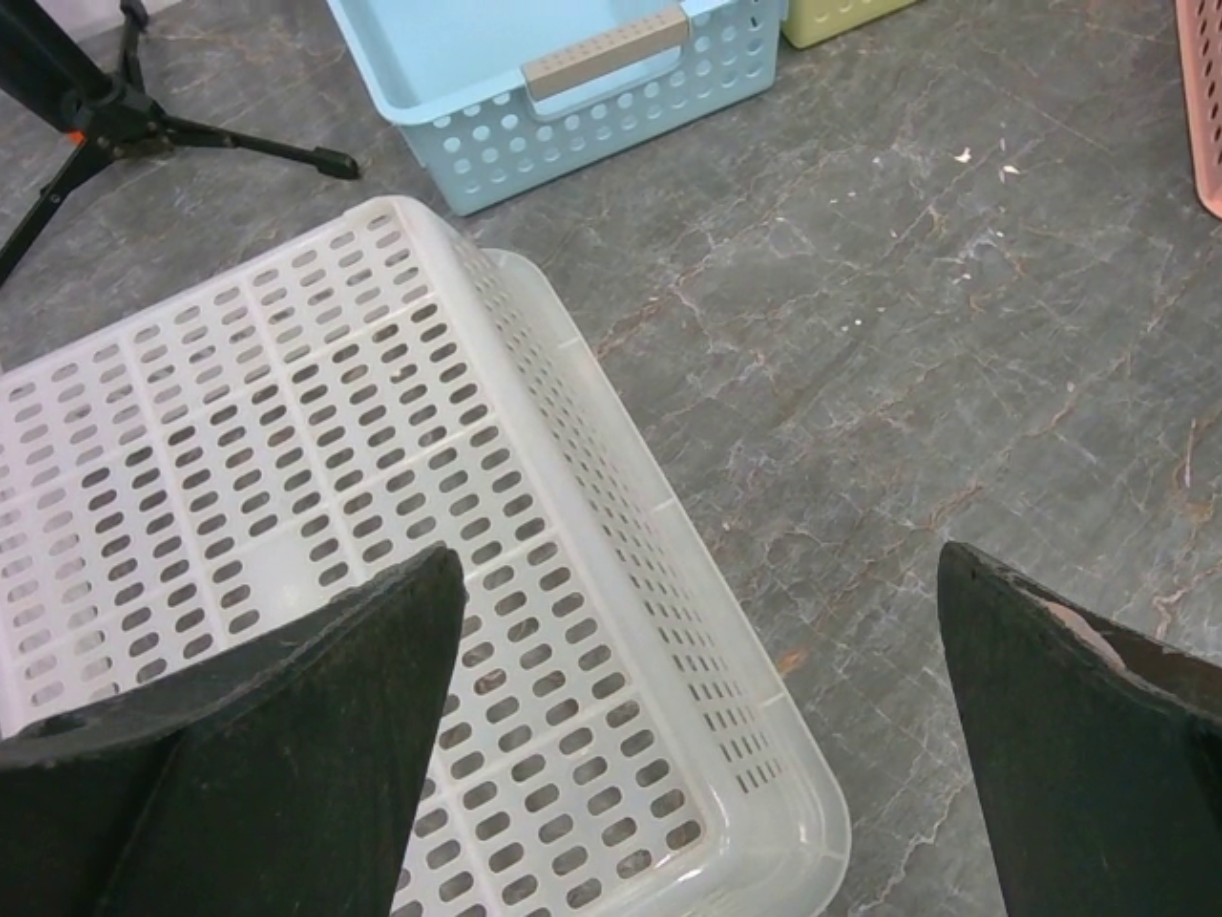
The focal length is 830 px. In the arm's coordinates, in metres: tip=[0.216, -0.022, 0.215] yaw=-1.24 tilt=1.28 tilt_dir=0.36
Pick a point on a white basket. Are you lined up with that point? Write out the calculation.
White basket: at (291, 430)
Spot straight below the gripper: (742, 688)
Gap right in the picture ~ -0.151 m
Gap up in the picture ~ 0.079 m
Picture right, in the arm's axes = (cos(yaw), sin(yaw)) = (cos(-1.24), sin(-1.24)) = (0.325, -0.946)
Picture up, in the arm's axes = (-sin(yaw), cos(yaw)) = (0.946, 0.325)
Move = gap right * picture right + gap up * picture up = -0.151 * (0.325, -0.946) + 0.079 * (0.946, 0.325) = (0.026, 0.169) m
Goal = tip + move = (0.216, -0.022) + (0.026, 0.169) = (0.242, 0.147) m
Length of the move = sqrt(0.026**2 + 0.169**2) = 0.171 m
Lined up (within 0.02 m)? 0.171 >= 0.02, so no
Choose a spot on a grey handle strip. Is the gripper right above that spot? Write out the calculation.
Grey handle strip: at (571, 71)
Spot straight below the gripper: (742, 688)
Gap right in the picture ~ -0.067 m
Gap up in the picture ~ 0.263 m
Picture right, in the arm's axes = (cos(yaw), sin(yaw)) = (cos(-1.24), sin(-1.24)) = (0.325, -0.946)
Picture up, in the arm's axes = (-sin(yaw), cos(yaw)) = (0.946, 0.325)
Move = gap right * picture right + gap up * picture up = -0.067 * (0.325, -0.946) + 0.263 * (0.946, 0.325) = (0.227, 0.149) m
Goal = tip + move = (0.216, -0.022) + (0.227, 0.149) = (0.443, 0.127) m
Length of the move = sqrt(0.227**2 + 0.149**2) = 0.272 m
Lined up (within 0.02 m)? 0.272 >= 0.02, so no
